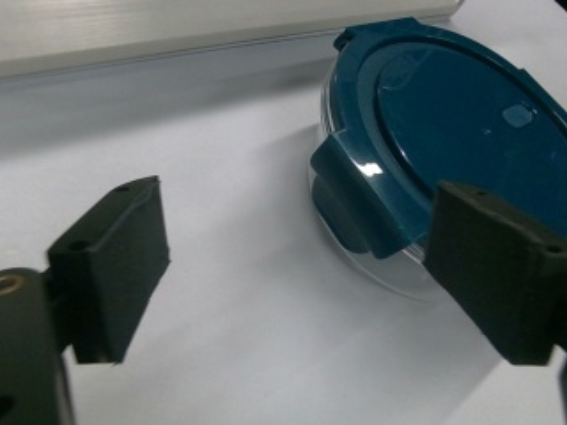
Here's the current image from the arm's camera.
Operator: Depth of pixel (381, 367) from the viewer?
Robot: roughly 179 millimetres
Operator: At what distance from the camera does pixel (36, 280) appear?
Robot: roughly 70 millimetres
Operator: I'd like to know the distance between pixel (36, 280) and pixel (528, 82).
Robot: roughly 238 millimetres
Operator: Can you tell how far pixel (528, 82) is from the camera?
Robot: roughly 207 millimetres
